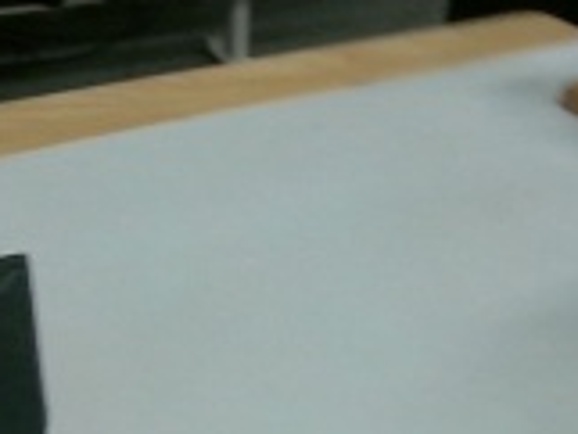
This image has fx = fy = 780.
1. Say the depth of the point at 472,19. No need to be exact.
157 cm
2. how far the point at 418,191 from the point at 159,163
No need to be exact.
13 cm
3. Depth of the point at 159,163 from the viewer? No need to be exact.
41 cm
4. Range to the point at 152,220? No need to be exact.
37 cm
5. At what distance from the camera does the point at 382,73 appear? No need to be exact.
57 cm
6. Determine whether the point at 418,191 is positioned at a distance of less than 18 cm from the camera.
no
